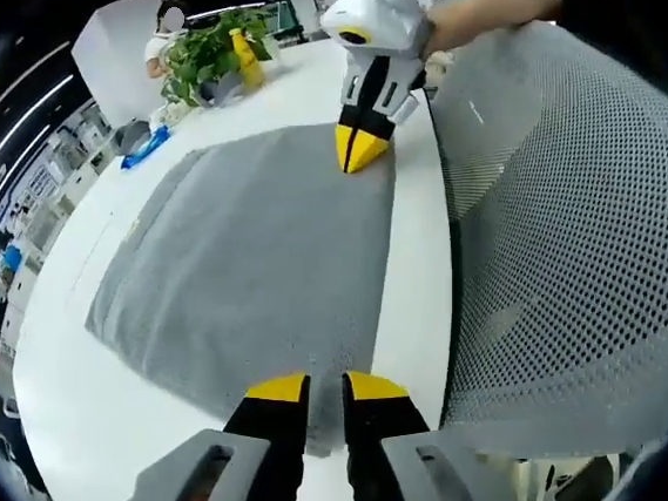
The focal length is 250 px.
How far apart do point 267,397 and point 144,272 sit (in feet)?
0.793

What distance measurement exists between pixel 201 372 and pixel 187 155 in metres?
0.400

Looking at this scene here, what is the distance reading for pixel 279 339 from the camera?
0.157 m

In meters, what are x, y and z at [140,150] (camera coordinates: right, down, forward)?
(-0.534, -0.283, 0.490)

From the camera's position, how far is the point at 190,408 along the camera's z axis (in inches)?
5.25

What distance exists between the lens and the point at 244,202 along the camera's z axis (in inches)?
9.71

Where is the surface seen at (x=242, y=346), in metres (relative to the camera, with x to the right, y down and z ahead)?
(-0.065, 0.067, 0.158)

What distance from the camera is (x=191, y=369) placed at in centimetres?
15.2

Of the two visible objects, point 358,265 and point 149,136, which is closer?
point 358,265

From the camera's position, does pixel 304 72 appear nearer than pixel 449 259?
No

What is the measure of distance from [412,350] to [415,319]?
0.067 feet

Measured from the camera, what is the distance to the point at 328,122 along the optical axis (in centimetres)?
32.8

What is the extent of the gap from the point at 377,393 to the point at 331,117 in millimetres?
359

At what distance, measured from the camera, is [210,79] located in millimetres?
519

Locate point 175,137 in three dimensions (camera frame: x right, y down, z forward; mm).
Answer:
(-412, -299, 504)

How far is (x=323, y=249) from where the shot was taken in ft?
0.635

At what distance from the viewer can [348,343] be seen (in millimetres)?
149

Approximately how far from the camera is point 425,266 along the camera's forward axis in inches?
6.71

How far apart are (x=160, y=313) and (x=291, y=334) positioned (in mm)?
139

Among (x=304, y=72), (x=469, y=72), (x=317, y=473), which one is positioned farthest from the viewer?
(x=304, y=72)

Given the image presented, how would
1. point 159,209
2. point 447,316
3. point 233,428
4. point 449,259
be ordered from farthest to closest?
point 159,209 → point 449,259 → point 447,316 → point 233,428

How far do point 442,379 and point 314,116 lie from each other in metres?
0.378

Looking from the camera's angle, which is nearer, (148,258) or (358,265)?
(358,265)
